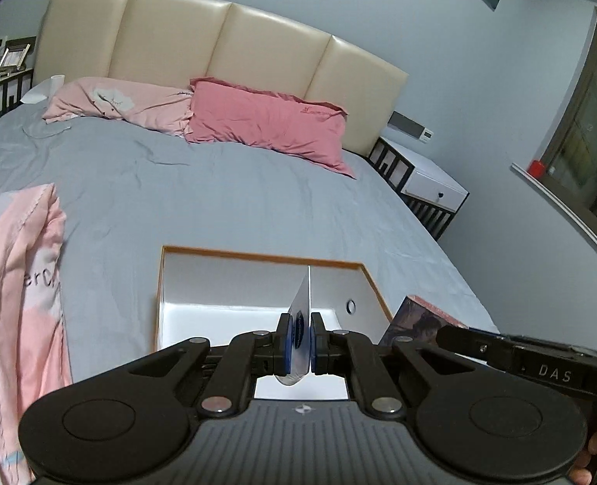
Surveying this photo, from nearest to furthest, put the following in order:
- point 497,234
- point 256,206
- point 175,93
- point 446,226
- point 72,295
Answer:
point 72,295
point 256,206
point 175,93
point 497,234
point 446,226

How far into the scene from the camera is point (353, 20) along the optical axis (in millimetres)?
1092

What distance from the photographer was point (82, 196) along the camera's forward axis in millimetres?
499

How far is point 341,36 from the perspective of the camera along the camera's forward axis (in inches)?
45.03

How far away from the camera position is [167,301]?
0.40m

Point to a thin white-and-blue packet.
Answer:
(302,302)

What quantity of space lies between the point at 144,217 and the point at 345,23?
4.201 feet

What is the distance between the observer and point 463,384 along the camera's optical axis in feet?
0.20

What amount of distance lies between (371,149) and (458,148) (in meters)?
0.66

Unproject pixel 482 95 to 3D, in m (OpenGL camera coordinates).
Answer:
(1.190, 0.967, -1.424)

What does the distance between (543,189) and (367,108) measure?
3.475ft

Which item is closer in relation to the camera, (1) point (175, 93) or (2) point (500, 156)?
(1) point (175, 93)

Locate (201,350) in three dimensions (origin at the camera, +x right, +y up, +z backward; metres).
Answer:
(-0.031, -0.034, -0.085)

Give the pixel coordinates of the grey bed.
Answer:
(224,201)

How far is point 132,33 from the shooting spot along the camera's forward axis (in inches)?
33.42

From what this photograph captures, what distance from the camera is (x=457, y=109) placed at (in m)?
1.49

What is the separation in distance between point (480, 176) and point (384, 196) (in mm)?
871

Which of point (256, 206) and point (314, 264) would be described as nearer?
point (314, 264)

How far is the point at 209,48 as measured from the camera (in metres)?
1.01
